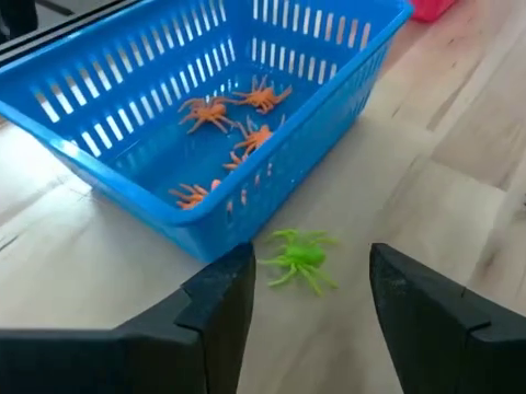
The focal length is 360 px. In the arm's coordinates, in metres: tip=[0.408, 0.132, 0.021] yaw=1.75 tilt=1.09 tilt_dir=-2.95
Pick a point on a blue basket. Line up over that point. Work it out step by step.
Blue basket: pixel (293, 130)
Spot straight below the gripper: (312, 306)
Gap right in the picture ≈ -0.008 m
Gap up in the picture ≈ 0.031 m
Picture right, in the arm's axes = (cos(yaw), sin(yaw)) = (cos(1.75), sin(1.75)) = (-0.178, 0.984)
Picture up, in the arm's axes = (-sin(yaw), cos(yaw)) = (-0.984, -0.178)
Move = gap right × picture right + gap up × picture up = -0.008 × (-0.178, 0.984) + 0.031 × (-0.984, -0.178) = (-0.029, -0.013) m
Target = tip + move = (0.408, 0.132) + (-0.029, -0.013) = (0.379, 0.119) m
Length of the move = √((-0.029)² + (-0.013)²) = 0.032 m
Lined up before the move (within 0.02 m)? 0.032 ≥ 0.02, so no
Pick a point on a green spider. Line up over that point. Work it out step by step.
Green spider: pixel (299, 259)
Spot straight below the gripper: (312, 306)
Gap right in the picture ≈ -0.005 m
Gap up in the picture ≈ 0.018 m
Picture right, in the arm's axes = (cos(yaw), sin(yaw)) = (cos(1.75), sin(1.75)) = (-0.178, 0.984)
Picture up, in the arm's axes = (-sin(yaw), cos(yaw)) = (-0.984, -0.178)
Move = gap right × picture right + gap up × picture up = -0.005 × (-0.178, 0.984) + 0.018 × (-0.984, -0.178) = (-0.017, -0.008) m
Target = tip + move = (0.408, 0.132) + (-0.017, -0.008) = (0.391, 0.124) m
Length of the move = √((-0.017)² + (-0.008)²) = 0.019 m
Lined up before the move (within 0.02 m)? 0.019 < 0.02, so yes
